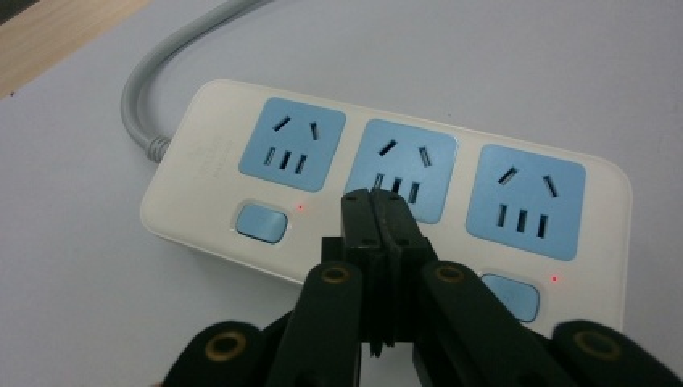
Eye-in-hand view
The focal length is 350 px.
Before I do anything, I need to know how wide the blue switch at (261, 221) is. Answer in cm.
1.1cm
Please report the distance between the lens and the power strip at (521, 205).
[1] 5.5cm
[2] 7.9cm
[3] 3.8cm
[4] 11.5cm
[4] 11.5cm
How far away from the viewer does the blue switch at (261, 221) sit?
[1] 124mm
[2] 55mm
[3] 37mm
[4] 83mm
[1] 124mm
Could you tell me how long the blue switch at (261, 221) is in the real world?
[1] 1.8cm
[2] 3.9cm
[1] 1.8cm
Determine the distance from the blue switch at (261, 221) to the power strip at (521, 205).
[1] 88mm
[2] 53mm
[1] 88mm
